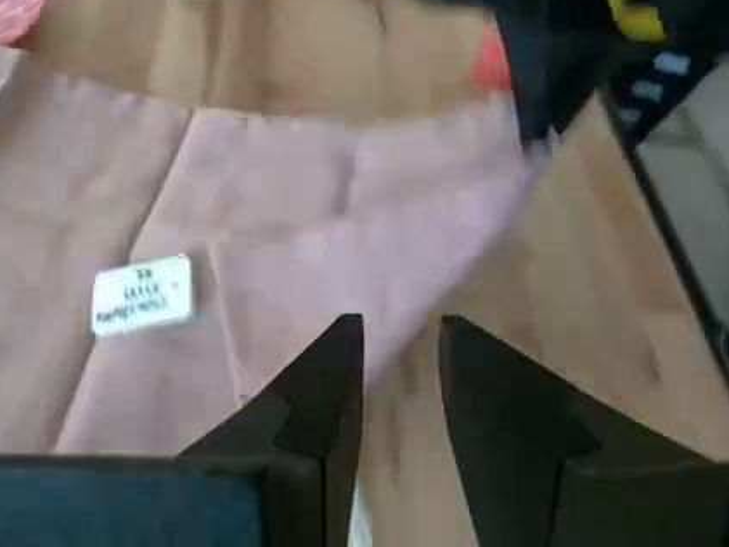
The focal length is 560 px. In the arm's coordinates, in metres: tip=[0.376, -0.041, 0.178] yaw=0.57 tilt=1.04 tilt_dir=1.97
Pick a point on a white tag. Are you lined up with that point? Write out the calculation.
White tag: pixel (142, 296)
Where the gripper would land if lowered vertically: (263, 526)
Gap right in the image: about -0.072 m
Gap up in the image: about 0.099 m
Image right, in the arm's axes = (cos(yaw), sin(yaw)) = (cos(0.57), sin(0.57)) = (0.842, 0.540)
Image up, in the arm's axes = (-sin(yaw), cos(yaw)) = (-0.540, 0.842)
Move = gap right * image right + gap up * image up = -0.072 * (0.842, 0.540) + 0.099 * (-0.540, 0.842) = (-0.114, 0.044) m
Goal = tip + move = (0.376, -0.041) + (-0.114, 0.044) = (0.262, 0.003) m
Length of the move = sqrt((-0.114)^2 + 0.044^2) = 0.122 m
Lined up (within 0.02 m)? 0.122 >= 0.02, so no
